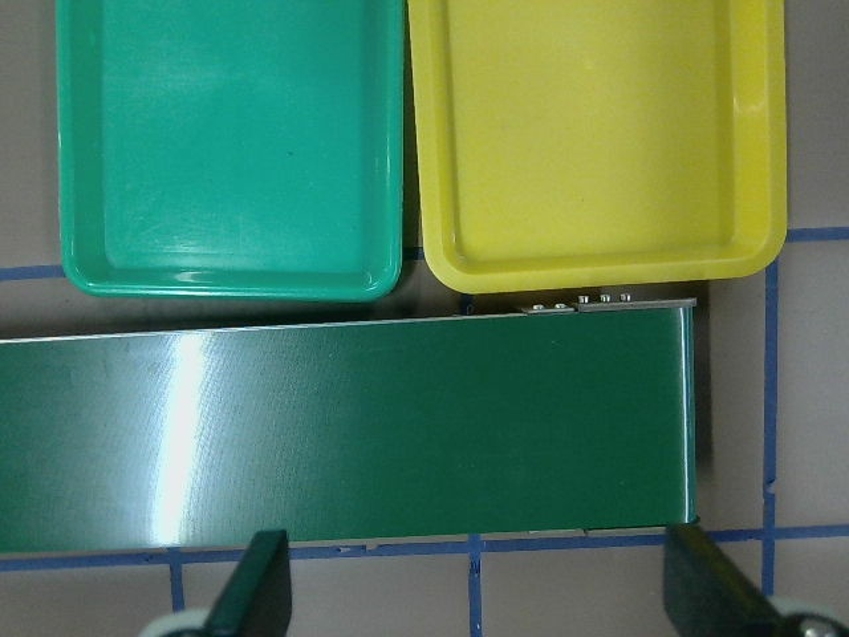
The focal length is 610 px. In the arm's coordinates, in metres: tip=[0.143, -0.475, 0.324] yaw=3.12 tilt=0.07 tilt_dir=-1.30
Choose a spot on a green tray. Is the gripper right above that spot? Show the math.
Green tray: pixel (231, 129)
Spot straight below the gripper: (454, 394)
Gap right in the image ≈ -0.165 m
Gap up in the image ≈ 0.198 m
Image right, in the arm's axes = (cos(yaw), sin(yaw)) = (cos(3.12), sin(3.12)) = (-1.000, 0.022)
Image up, in the arm's axes = (-sin(yaw), cos(yaw)) = (-0.022, -1.000)
Move = gap right × image right + gap up × image up = -0.165 × (-1.000, 0.022) + 0.198 × (-0.022, -1.000) = (0.161, -0.202) m
New position = tip + move = (0.143, -0.475) + (0.161, -0.202) = (0.304, -0.677) m
Distance to move = √(0.161² + (-0.202)²) = 0.258 m
Lined up (within 0.02 m)? 0.258 ≥ 0.02, so no
